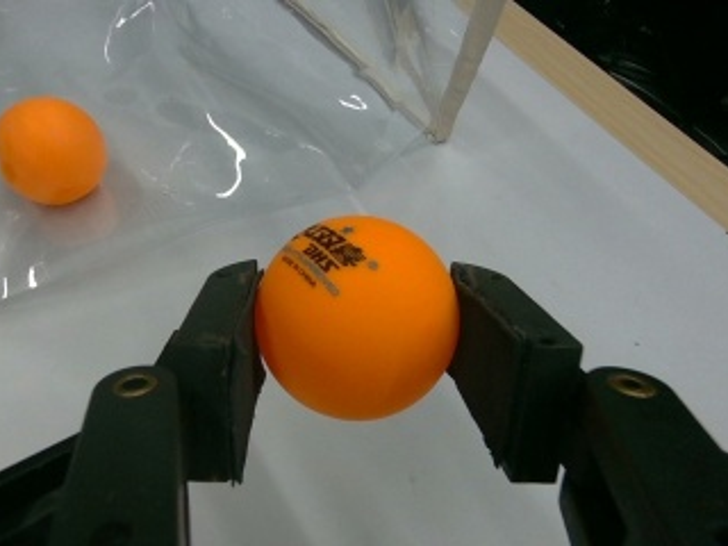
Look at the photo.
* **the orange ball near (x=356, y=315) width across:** 3.2 centimetres
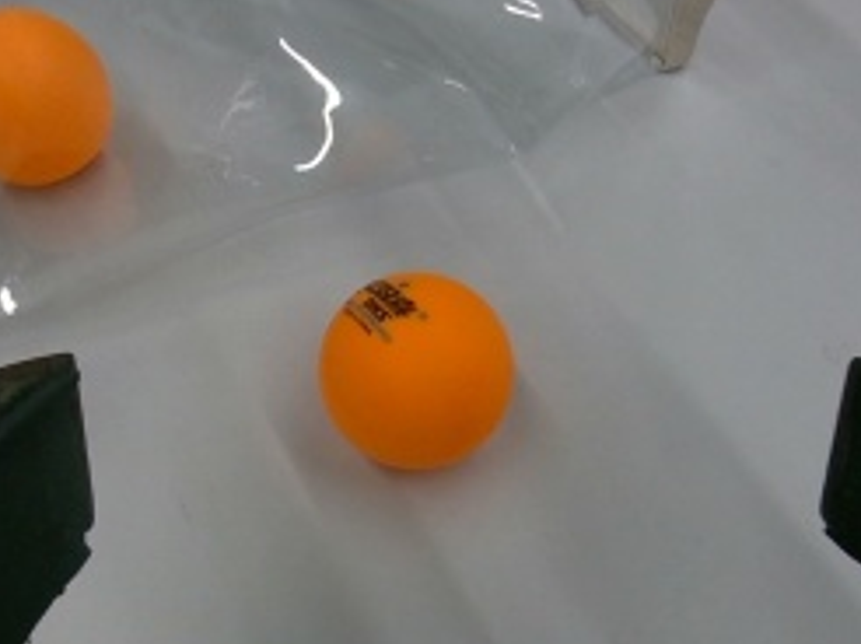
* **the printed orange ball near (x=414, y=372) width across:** 3.8 centimetres
